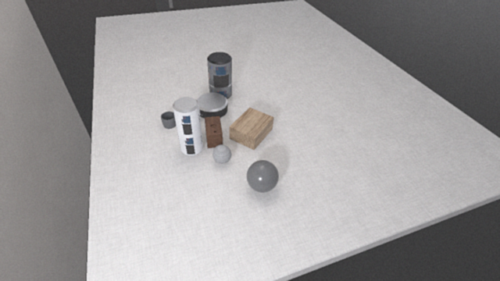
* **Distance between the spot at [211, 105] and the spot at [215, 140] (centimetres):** 12.2cm
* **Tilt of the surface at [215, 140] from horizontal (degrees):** 90 deg
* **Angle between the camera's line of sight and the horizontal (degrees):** 44 deg
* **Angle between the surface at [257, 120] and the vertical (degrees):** 90 deg
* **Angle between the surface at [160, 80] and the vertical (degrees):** 90 deg
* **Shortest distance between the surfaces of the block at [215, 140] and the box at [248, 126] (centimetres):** 1.8cm
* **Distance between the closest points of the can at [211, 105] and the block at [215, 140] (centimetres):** 3.5cm
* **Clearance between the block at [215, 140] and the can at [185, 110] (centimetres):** 0.9cm
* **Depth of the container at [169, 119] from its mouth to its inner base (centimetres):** 2.5cm
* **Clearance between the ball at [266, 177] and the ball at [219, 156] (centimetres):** 5.9cm
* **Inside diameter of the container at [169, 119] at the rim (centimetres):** 3.3cm
